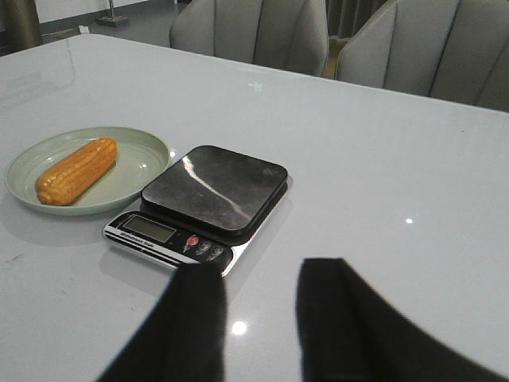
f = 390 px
[INFO] the corn at (73, 174) range from camera: 0.465 m.
[INFO] the corn at (73, 174) measured width: 0.045 m.
[INFO] length estimate for the corn at (73, 174): 0.126 m.
[INFO] farthest of the plate at (144, 157) and the scale at (205, 207): The plate.
